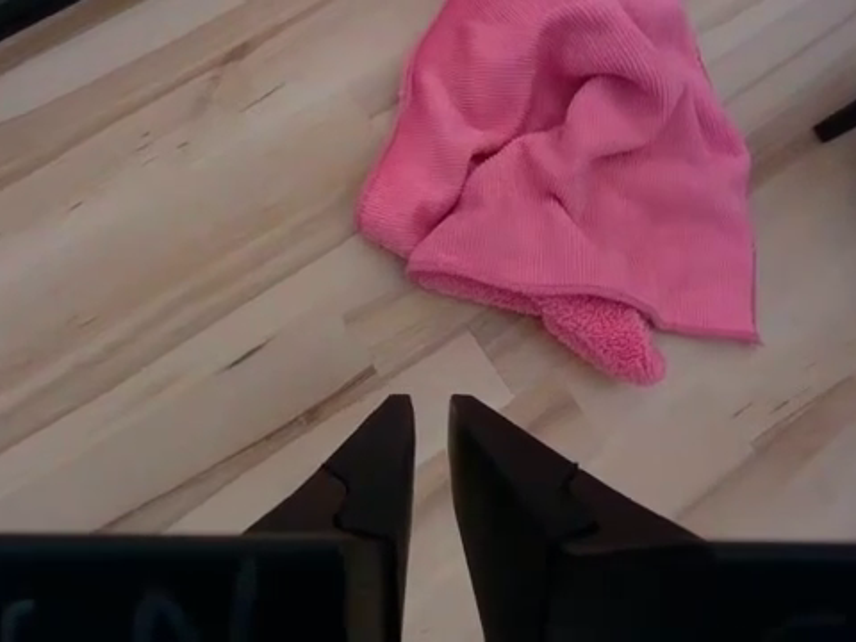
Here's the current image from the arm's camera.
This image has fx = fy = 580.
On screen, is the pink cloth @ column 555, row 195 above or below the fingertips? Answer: above
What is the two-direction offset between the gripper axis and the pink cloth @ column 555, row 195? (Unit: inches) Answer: right by 2.9, up by 0.8
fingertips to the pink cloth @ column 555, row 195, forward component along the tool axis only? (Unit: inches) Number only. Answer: 7.2
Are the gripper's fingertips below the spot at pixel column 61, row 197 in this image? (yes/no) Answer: yes
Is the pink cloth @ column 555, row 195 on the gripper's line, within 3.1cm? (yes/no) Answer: no
